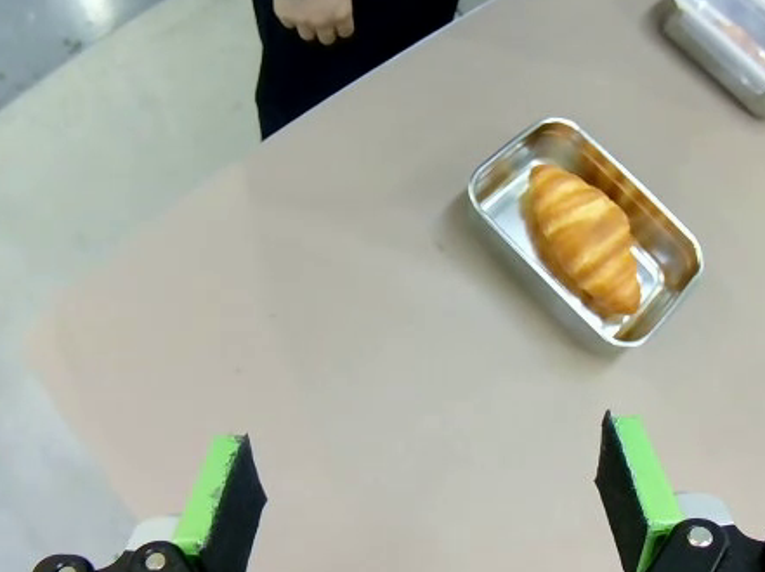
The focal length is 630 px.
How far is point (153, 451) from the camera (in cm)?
42.3
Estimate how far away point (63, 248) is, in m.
1.394
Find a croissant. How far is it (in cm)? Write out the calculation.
Position in the image: (578, 229)
Edge pixels: (530, 184), (641, 296)
Span in pixels = √((641 - 530)² + (296 - 184)²) = 158 px
True span ≈ 13.2 cm
Distance = focal length · true span / span in pixels = 630 · 13.2 / 158 = 52.6 cm
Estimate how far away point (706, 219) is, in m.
0.565
